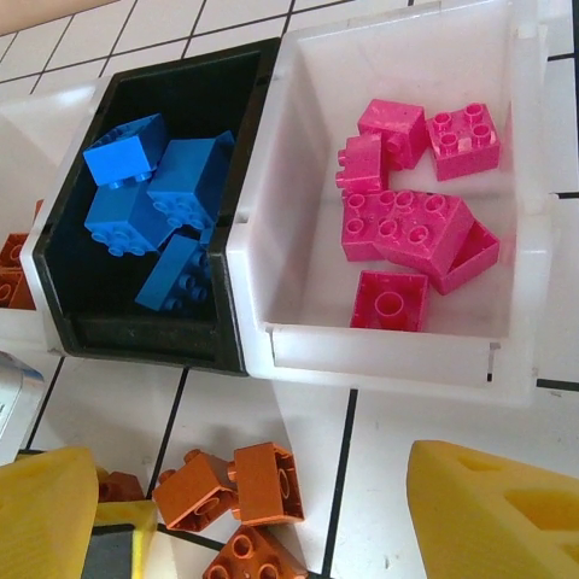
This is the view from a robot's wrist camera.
<question>Teleop check — nudging the hand 20 centimeters forward, would it still be short of the pink tray at (384, 356)? (yes/no)</question>
<answer>No</answer>
<question>Compute the lateral displacement of the pink tray at (384, 356) from the center of the fingertips. I need it in cm.</question>
<answer>right by 5.9</answer>
